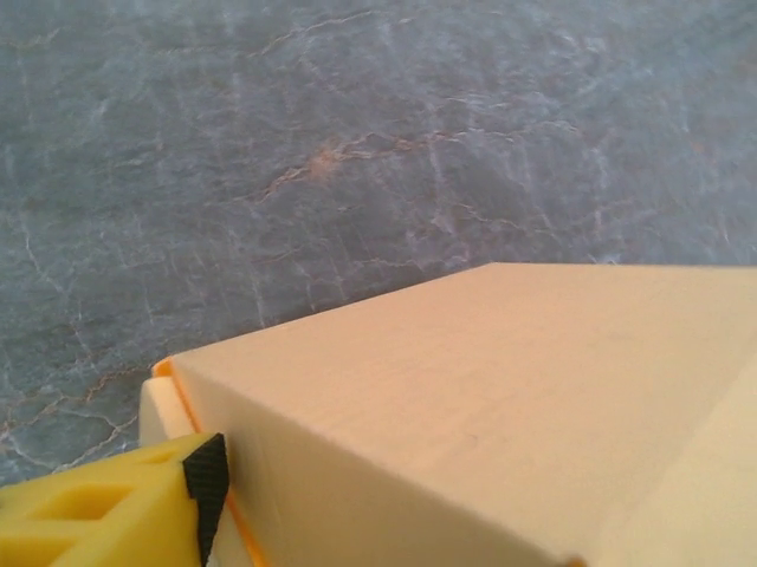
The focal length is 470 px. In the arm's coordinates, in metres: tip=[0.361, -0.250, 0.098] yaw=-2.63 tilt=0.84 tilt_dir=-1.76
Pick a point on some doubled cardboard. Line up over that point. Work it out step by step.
Doubled cardboard: pixel (498, 414)
Spot straight below the gripper: (240, 414)
Gap right in the picture ≈ 0.008 m
Gap up in the picture ≈ 0.009 m
Picture right, in the arm's axes = (cos(yaw), sin(yaw)) = (cos(-2.63), sin(-2.63)) = (-0.872, -0.490)
Picture up, in the arm's axes = (-sin(yaw), cos(yaw)) = (0.490, -0.872)
Move = gap right × picture right + gap up × picture up = 0.008 × (-0.872, -0.490) + 0.009 × (0.490, -0.872) = (-0.003, -0.012) m
Goal = tip + move = (0.361, -0.250) + (-0.003, -0.012) = (0.358, -0.262) m
Length of the move = √((-0.003)² + (-0.012)²) = 0.012 m
Lined up before the move (within 0.02 m)? 0.012 < 0.02, so yes
